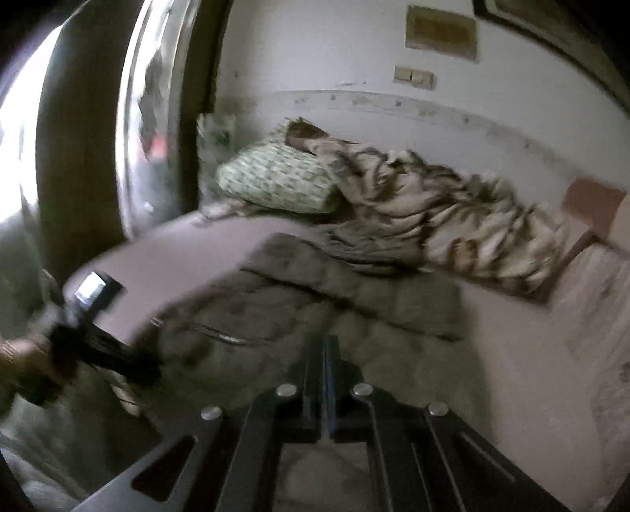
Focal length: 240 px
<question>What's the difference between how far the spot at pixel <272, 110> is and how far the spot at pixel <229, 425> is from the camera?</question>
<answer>94.9 cm.</answer>
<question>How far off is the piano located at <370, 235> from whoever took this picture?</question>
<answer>I don't see the piano anywhere in the frame.</answer>
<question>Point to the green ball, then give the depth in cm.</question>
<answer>This image doesn't seem to have a green ball in it.</answer>
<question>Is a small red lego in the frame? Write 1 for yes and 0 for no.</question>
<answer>0</answer>
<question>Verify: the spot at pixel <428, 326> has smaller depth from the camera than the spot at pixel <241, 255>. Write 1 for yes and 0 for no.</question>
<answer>1</answer>
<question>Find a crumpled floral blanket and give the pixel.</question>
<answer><453, 225></answer>
